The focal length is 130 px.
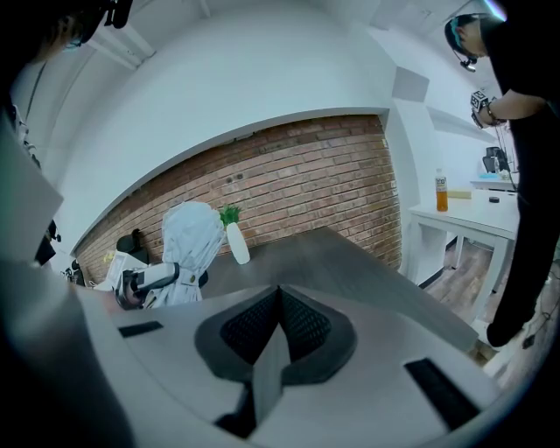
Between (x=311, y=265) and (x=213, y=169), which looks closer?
(x=311, y=265)

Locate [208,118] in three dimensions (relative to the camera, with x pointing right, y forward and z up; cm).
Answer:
(-40.2, 57.2, 57.1)

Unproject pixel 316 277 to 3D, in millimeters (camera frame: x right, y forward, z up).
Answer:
(108, 379, -174)

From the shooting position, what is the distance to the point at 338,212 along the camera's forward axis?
81.7 centimetres

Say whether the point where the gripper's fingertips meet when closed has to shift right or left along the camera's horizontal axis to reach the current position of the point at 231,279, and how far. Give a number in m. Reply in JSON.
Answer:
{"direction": "left", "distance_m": 0.195}

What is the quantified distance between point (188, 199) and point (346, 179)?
1051 millimetres

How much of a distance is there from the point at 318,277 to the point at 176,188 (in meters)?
1.01

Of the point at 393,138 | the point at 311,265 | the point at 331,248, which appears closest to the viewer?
the point at 311,265

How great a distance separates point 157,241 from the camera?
0.83m

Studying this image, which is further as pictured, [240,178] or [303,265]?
[240,178]

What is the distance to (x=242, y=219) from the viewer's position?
0.81 m

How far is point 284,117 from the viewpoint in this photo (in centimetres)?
60.7

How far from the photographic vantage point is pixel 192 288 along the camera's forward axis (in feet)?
0.57

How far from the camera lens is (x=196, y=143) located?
595mm

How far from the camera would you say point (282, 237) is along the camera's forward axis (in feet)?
2.75

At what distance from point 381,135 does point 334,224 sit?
29.64 inches

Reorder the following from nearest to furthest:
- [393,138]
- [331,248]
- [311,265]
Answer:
[311,265] → [331,248] → [393,138]

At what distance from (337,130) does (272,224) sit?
0.74 meters

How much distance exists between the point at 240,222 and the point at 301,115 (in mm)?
731

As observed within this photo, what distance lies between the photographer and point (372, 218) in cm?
83.1

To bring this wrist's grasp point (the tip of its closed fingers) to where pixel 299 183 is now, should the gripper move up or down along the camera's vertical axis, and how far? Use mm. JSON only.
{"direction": "up", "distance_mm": 283}

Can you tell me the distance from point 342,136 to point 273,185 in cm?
55.9

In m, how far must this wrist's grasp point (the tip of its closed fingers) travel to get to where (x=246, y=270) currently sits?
0.48

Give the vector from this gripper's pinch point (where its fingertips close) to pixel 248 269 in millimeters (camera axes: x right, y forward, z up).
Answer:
(-136, 439, -159)

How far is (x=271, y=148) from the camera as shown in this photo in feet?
2.43

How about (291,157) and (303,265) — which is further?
(291,157)

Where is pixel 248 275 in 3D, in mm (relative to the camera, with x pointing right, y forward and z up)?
(-132, 501, -217)
